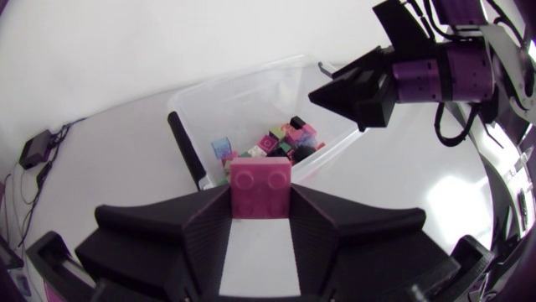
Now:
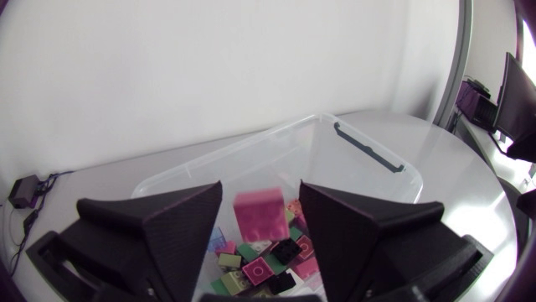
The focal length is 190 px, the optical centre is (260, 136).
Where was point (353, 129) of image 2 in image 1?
[334, 68]
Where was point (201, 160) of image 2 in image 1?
[218, 80]
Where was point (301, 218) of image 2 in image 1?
[291, 136]
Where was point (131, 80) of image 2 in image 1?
[149, 28]
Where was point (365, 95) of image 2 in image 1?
[357, 51]
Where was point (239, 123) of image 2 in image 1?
[242, 65]
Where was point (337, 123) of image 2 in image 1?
[320, 62]
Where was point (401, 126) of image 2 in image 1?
hidden
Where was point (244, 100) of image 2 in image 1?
[246, 45]
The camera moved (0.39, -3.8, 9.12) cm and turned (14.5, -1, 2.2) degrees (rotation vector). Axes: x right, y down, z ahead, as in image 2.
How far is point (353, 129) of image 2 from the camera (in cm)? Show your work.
In image 1: (334, 68)
Lens distortion: too large to triangulate
Estimated depth ≈ 24.6 cm
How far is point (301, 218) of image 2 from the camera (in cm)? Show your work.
In image 1: (291, 136)
Lens distortion: too large to triangulate
Estimated depth ≈ 29.0 cm
